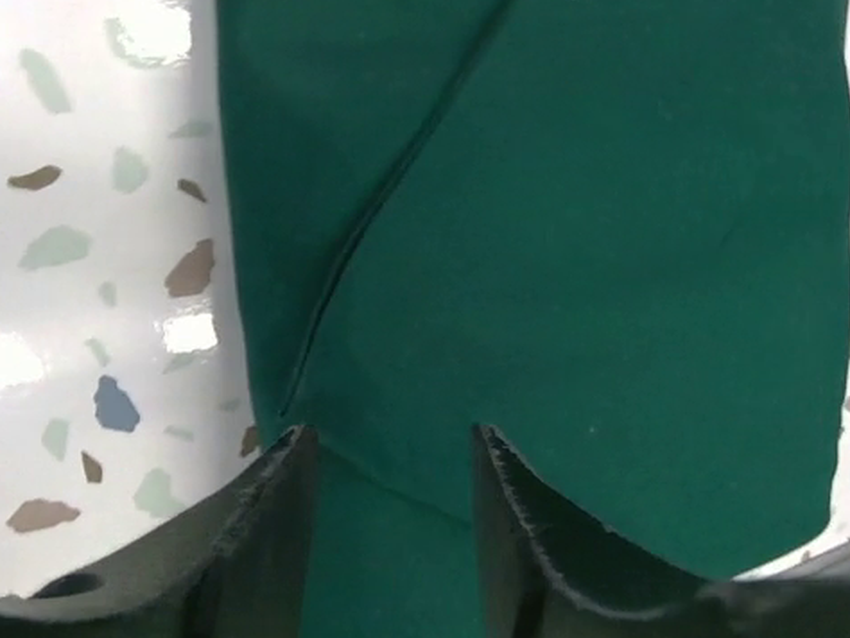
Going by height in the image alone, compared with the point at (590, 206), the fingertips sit lower.
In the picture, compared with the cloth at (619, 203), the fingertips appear lower.
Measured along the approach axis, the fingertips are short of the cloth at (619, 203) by 13.0 cm.
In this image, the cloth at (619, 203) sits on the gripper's right.
